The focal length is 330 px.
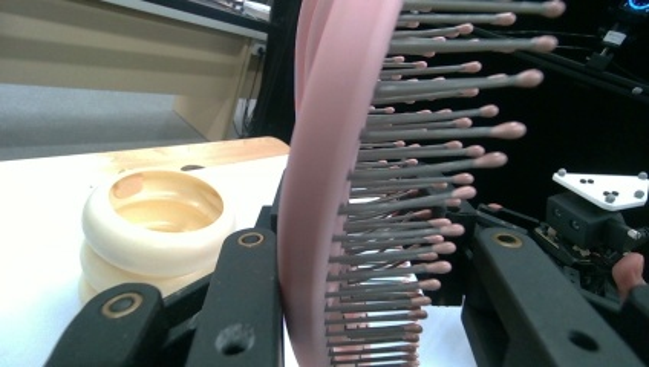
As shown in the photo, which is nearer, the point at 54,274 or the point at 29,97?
the point at 54,274

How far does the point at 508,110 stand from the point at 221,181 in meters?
0.967

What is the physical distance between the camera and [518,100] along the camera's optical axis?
3.400ft

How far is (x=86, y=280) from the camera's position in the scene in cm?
23.7

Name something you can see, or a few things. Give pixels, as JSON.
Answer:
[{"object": "bristles", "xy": [429, 201]}]

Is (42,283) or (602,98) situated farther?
(602,98)

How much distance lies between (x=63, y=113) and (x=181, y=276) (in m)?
1.991

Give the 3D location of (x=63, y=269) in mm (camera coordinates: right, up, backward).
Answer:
(-216, -71, -272)

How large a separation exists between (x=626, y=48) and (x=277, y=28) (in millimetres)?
1170

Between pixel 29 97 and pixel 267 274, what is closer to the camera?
pixel 267 274

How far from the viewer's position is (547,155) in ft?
3.371

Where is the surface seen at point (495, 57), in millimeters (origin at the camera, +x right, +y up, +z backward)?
(543, 403, -1051)

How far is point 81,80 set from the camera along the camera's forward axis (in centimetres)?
131.6

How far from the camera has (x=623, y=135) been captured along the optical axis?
91.3cm

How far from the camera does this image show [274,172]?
0.548 metres

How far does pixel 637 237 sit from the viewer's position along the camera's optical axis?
9.40 inches

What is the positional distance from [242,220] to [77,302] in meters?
0.187

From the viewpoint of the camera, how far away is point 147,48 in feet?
4.681
